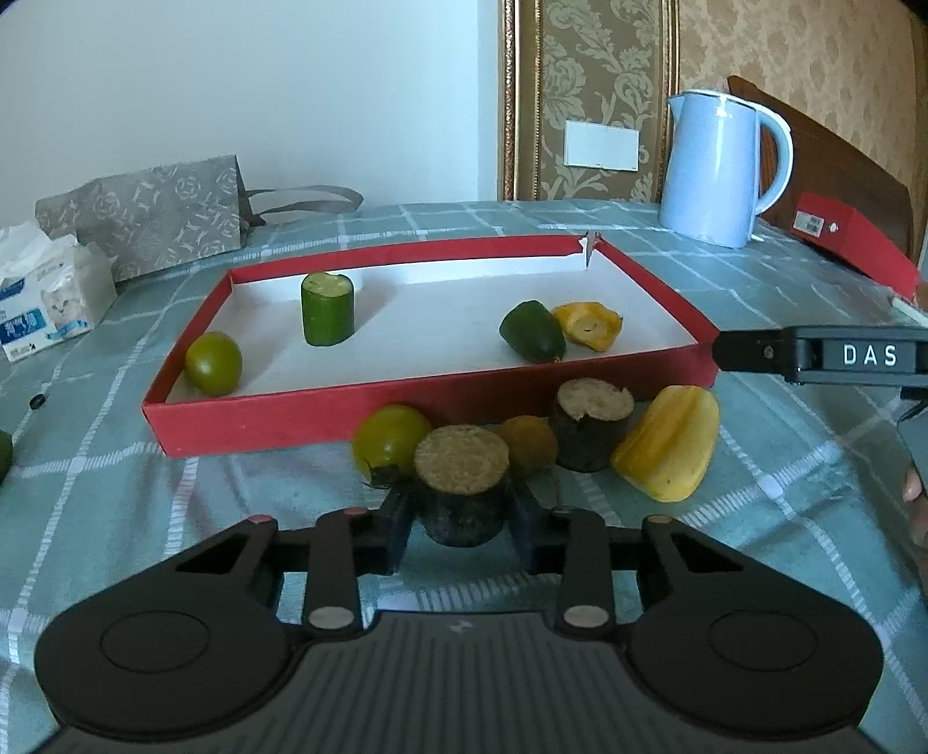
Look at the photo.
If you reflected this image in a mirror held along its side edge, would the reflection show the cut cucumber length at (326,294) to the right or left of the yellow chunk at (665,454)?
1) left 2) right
2
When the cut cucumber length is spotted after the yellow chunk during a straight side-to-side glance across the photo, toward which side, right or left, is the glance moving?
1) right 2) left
2
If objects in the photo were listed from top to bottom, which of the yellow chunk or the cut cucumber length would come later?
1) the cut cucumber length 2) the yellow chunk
2
